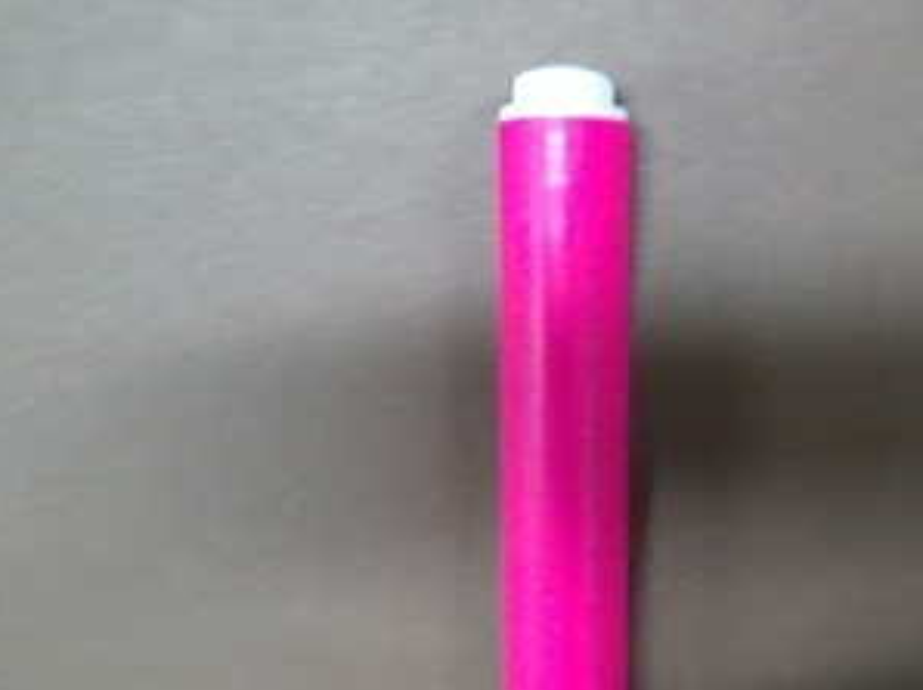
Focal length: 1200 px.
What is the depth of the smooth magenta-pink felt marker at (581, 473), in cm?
13.5
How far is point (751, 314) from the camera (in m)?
0.143
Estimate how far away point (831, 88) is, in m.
0.137
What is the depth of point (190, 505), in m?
0.145
